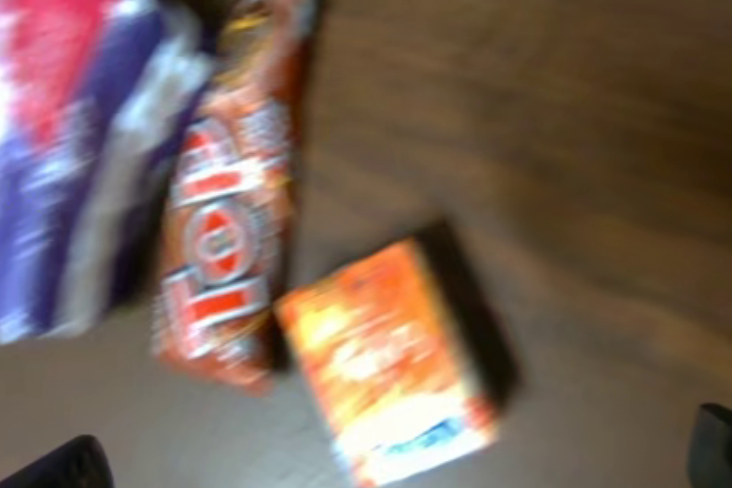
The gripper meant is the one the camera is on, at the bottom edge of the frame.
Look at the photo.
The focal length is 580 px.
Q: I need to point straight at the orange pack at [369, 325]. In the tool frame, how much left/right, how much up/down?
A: Left 4 millimeters, down 28 millimeters
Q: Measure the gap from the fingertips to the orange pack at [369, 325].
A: Roughly 97 millimeters
